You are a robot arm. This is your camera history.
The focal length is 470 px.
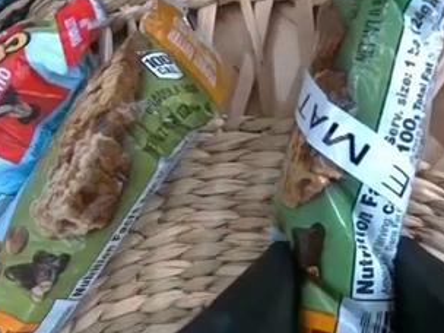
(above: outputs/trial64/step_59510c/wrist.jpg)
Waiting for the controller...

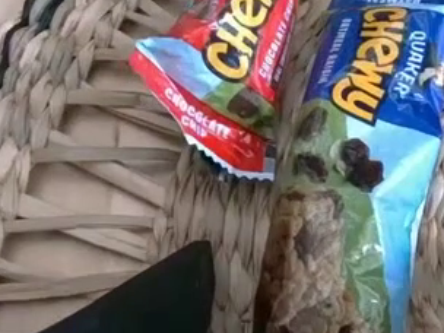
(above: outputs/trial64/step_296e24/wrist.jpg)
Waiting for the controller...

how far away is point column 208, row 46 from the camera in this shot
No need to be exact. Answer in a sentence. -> It's 11 cm away.
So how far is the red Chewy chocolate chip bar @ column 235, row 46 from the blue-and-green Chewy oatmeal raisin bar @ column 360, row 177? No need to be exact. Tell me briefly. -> Somewhere around 4 cm.
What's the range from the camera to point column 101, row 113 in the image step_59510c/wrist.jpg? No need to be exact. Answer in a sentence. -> Point column 101, row 113 in the image step_59510c/wrist.jpg sits about 11 cm away.
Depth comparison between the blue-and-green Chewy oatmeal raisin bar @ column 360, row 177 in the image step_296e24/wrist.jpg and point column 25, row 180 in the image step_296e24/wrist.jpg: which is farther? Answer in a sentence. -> Point column 25, row 180 in the image step_296e24/wrist.jpg is further.
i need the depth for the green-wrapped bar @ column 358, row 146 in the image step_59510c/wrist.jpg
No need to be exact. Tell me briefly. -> Around 9 cm.
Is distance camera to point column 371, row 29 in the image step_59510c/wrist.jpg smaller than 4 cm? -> No
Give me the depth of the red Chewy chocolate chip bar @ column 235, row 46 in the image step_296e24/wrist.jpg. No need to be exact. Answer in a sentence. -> The depth is 11 cm.
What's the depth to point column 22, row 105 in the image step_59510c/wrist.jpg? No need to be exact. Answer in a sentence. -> The depth is 13 cm.
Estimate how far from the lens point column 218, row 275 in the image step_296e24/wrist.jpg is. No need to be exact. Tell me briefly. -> About 11 cm from the camera.
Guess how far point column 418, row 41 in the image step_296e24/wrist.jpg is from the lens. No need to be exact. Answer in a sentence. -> That's 11 cm.
